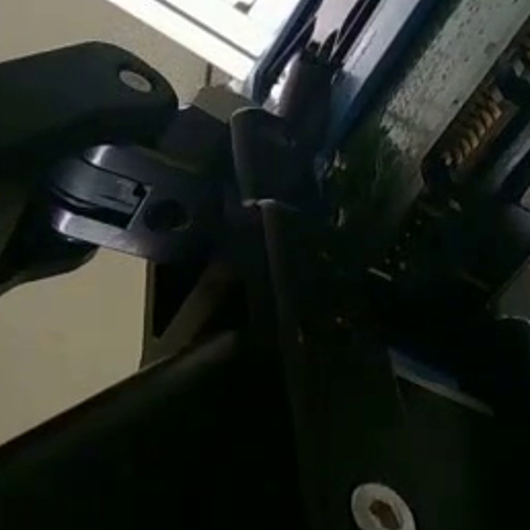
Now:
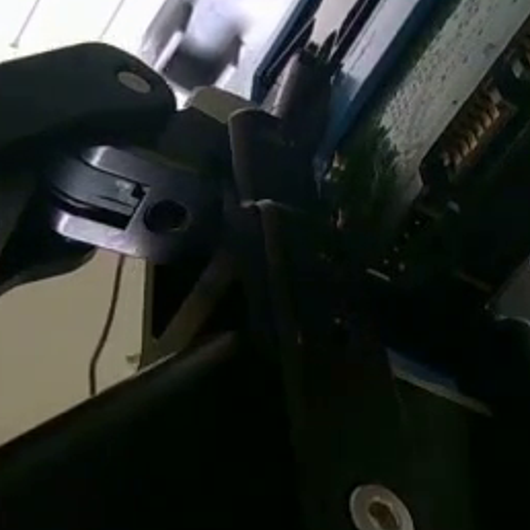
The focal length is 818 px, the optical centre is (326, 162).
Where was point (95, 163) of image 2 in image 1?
moved
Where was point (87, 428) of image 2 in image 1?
on the gripper
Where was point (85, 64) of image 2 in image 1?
on the gripper
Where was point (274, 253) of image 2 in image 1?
on the gripper
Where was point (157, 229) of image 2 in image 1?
on the gripper
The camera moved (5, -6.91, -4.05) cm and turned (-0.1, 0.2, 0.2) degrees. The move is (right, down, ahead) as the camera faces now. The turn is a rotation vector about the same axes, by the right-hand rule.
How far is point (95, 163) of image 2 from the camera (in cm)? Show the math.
In image 1: it moved, so can't triangulate
Depth ~ 10.3 cm
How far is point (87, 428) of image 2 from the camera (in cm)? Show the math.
In image 1: it moves with the camera, so can't triangulate
Depth ~ 7.1 cm
